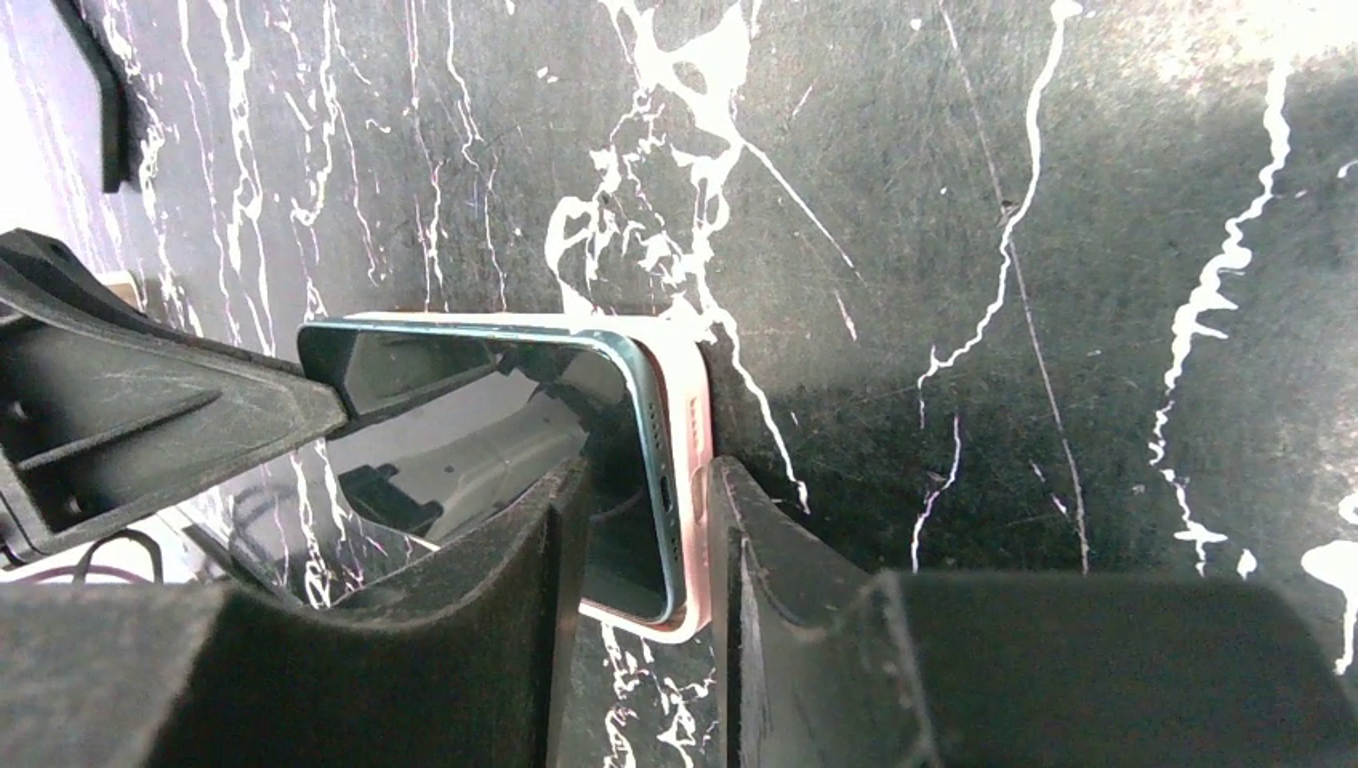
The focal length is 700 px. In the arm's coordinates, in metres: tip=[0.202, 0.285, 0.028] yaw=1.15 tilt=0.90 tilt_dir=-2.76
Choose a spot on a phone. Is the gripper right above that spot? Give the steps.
Phone: at (482, 400)
Where the gripper would land: (643, 473)
Error right in the image ≈ -0.051 m
Error up in the image ≈ 0.007 m
Image right, in the arm's axes = (cos(yaw), sin(yaw)) = (cos(1.15), sin(1.15)) = (0.408, 0.913)
Image up, in the arm's axes = (-sin(yaw), cos(yaw)) = (-0.913, 0.408)
Move = error right · image right + error up · image up = -0.051 · (0.408, 0.913) + 0.007 · (-0.913, 0.408) = (-0.027, -0.044) m
Goal = tip + move = (0.202, 0.285) + (-0.027, -0.044) = (0.175, 0.241) m
Distance to move = √((-0.027)² + (-0.044)²) = 0.052 m
Lined up (within 0.02 m)? 0.052 ≥ 0.02, so no
